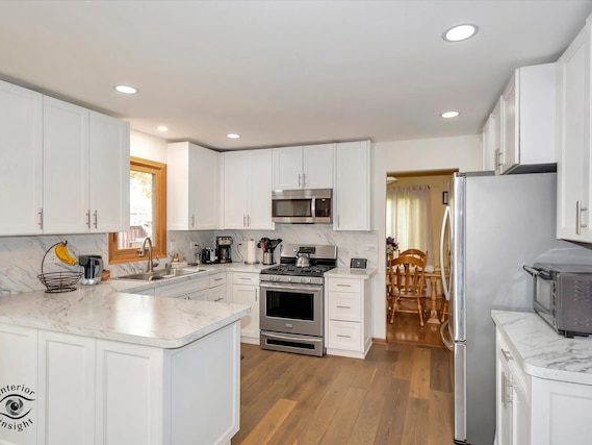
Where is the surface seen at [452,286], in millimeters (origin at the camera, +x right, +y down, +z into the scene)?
(1034, 420, 2219)

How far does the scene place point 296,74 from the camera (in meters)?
2.18

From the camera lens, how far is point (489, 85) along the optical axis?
7.59 feet

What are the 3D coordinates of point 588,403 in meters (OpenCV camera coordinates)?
(1.05, 0.65, 1.19)

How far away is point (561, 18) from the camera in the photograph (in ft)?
5.01

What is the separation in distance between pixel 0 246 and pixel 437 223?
20.3ft

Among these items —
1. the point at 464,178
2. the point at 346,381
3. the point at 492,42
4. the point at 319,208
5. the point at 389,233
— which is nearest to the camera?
the point at 492,42

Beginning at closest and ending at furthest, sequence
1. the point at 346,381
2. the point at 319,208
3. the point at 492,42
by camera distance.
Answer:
the point at 492,42 < the point at 346,381 < the point at 319,208

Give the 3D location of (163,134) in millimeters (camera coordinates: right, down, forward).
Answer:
(-1436, -953, 3786)

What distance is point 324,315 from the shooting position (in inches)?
147

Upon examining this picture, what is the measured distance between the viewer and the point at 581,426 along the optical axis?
1.20 meters

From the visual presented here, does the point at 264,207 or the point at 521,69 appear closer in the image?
the point at 521,69

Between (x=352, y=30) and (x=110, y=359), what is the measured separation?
2031mm

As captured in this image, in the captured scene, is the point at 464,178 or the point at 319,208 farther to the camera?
the point at 319,208

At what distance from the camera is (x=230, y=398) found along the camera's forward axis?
2101 mm

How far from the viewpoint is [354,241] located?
13.8ft

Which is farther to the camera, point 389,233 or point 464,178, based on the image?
point 389,233

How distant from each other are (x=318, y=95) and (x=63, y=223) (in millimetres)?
2107

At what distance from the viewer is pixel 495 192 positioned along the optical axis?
2.05 metres

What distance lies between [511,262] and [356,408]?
5.29 ft

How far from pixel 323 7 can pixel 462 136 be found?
277cm

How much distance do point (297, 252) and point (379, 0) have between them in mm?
3319

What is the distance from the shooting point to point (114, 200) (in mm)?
2993
